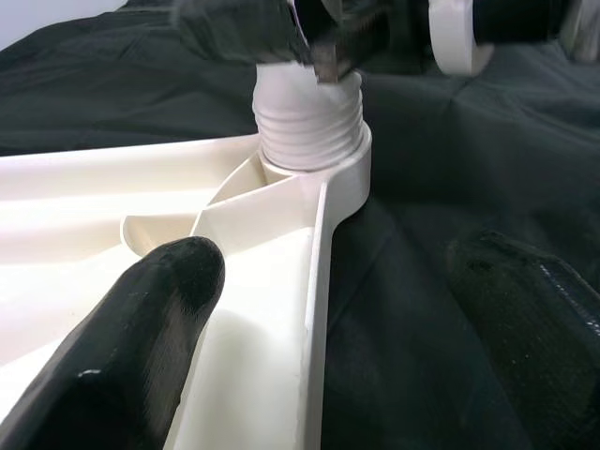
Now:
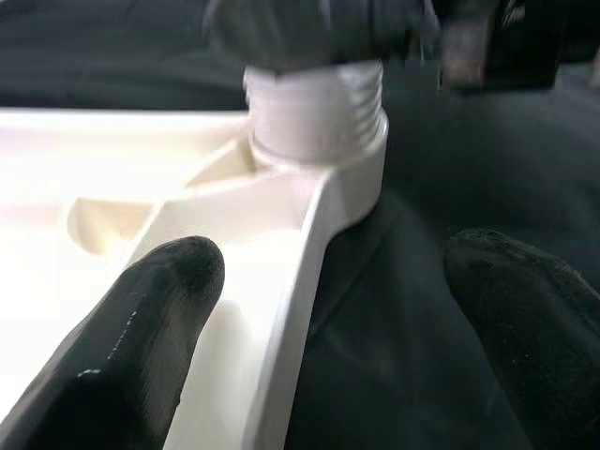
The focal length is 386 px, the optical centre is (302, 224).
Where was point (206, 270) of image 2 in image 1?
on the gripper
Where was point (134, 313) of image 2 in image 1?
on the gripper
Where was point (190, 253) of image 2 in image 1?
on the gripper
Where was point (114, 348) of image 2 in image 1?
on the gripper
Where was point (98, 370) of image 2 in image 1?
on the gripper
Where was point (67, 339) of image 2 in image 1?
on the gripper
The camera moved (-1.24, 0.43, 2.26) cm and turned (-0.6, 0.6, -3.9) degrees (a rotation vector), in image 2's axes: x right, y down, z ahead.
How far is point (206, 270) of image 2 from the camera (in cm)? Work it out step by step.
In image 1: it moves with the camera, so can't triangulate
Estimated depth ≈ 8.9 cm
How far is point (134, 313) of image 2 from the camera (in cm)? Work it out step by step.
In image 1: it moves with the camera, so can't triangulate
Estimated depth ≈ 6.2 cm
